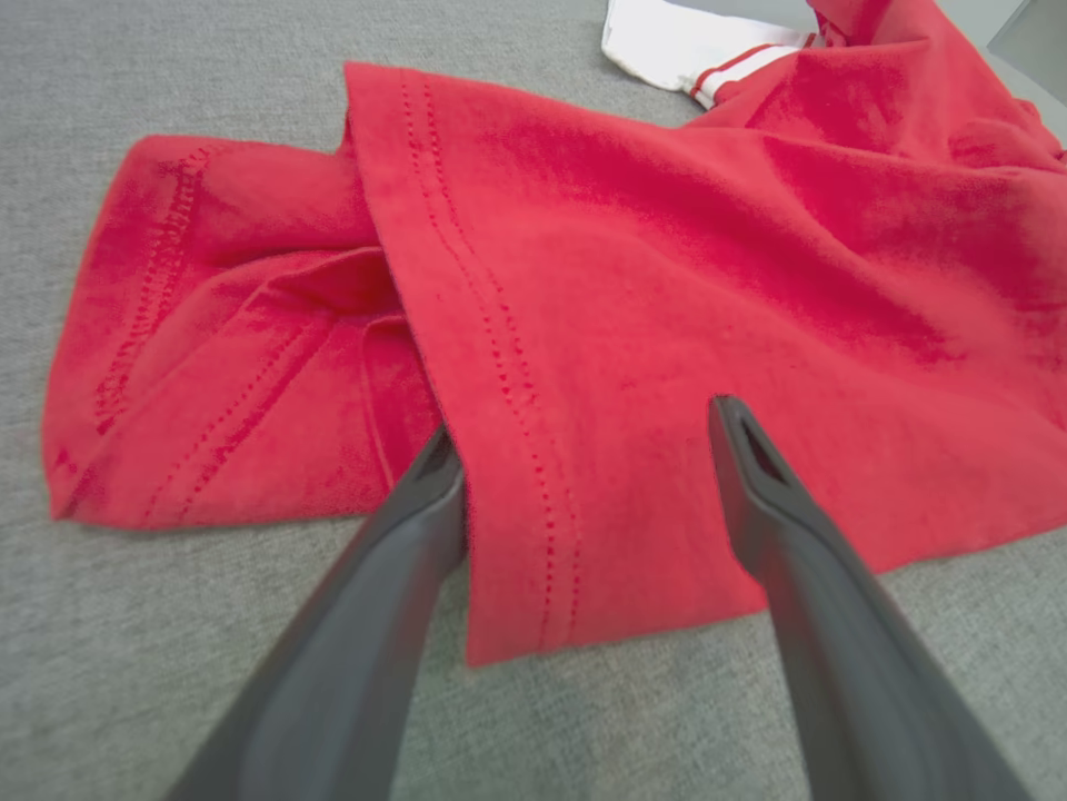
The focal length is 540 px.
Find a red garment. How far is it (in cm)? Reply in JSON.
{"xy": [814, 254], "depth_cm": 14.2}
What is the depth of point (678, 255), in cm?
13.6
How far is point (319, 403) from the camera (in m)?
0.110
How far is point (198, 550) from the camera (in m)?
0.098
